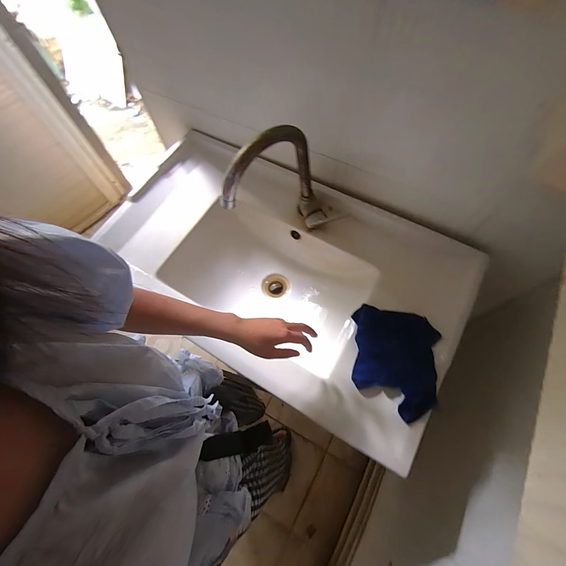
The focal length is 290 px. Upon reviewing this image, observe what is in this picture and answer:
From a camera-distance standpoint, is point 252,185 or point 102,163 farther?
point 102,163

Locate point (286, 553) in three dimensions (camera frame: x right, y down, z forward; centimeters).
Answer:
(1.4, 94.1, 100.2)

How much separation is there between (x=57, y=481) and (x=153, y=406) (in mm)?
71

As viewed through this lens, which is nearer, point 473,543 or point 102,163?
point 473,543

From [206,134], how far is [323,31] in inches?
15.81

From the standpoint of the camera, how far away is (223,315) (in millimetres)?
441

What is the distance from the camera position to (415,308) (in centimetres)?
58.6

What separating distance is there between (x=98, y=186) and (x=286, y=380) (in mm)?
1537

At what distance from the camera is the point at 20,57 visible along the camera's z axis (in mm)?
1051

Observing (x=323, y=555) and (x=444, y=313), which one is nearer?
(x=444, y=313)

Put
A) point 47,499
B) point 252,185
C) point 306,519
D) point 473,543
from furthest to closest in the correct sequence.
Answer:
point 306,519, point 252,185, point 473,543, point 47,499

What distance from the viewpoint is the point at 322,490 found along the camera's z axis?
1121mm

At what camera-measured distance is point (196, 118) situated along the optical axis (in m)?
0.74

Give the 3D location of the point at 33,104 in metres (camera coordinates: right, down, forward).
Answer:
(-0.971, -0.694, 1.120)

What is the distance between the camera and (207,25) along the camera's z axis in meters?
0.56

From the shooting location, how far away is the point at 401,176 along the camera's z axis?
22.65 inches

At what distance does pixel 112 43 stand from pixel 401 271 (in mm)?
2587

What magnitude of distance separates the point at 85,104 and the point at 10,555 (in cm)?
263.6

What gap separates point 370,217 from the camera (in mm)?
664

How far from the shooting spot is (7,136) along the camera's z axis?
47.68 inches

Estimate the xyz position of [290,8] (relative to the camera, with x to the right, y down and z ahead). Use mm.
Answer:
(11, -425, 446)

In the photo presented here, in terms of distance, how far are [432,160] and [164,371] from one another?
54.4 centimetres

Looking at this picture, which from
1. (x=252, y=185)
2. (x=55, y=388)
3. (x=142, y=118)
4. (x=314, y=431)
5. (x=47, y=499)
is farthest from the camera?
(x=142, y=118)
